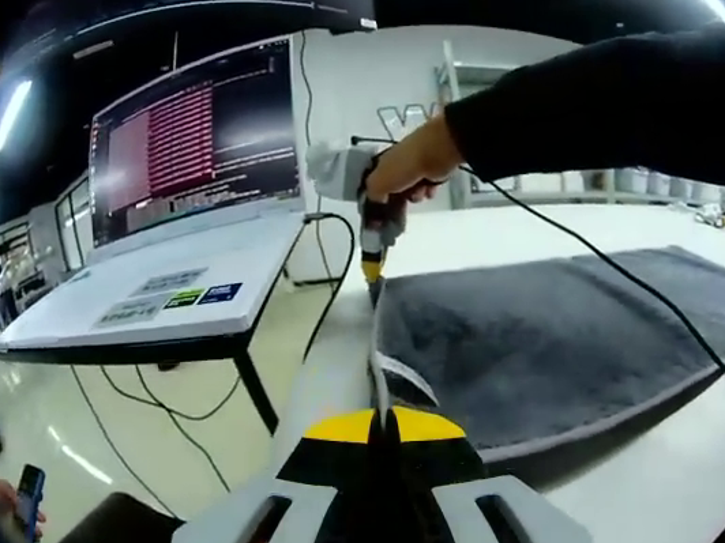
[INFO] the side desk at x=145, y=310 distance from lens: 10.6 centimeters
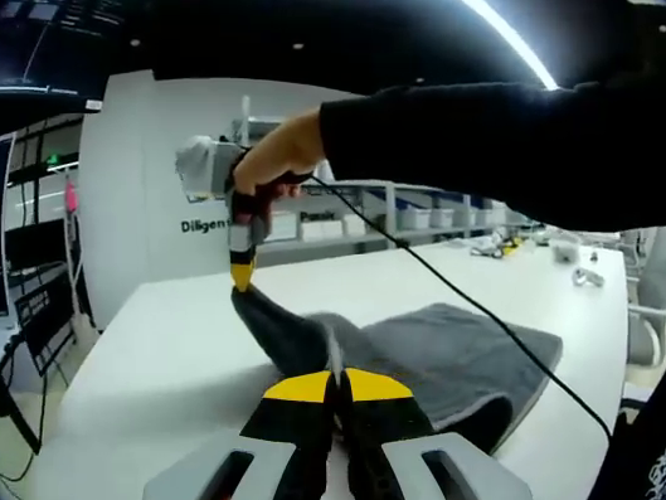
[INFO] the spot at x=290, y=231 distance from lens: 255.7 centimeters
